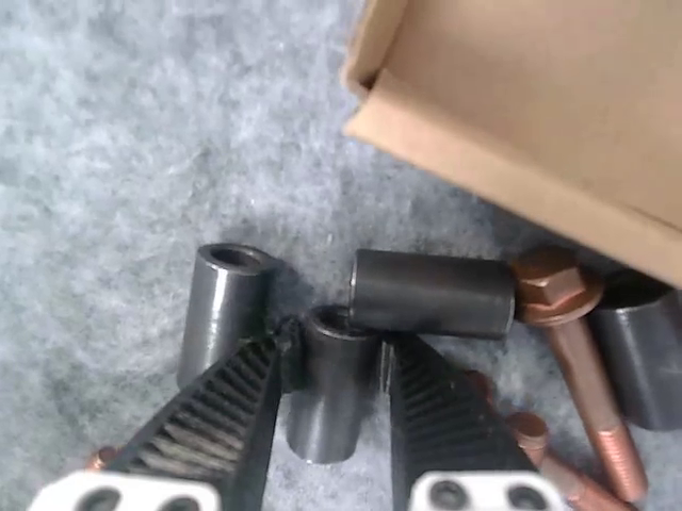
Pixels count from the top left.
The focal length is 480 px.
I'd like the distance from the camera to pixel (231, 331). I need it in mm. 106
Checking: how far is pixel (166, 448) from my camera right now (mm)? 83
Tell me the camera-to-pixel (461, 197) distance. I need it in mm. 110
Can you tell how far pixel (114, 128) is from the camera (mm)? 109
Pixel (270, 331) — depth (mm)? 118
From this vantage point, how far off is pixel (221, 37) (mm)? 103
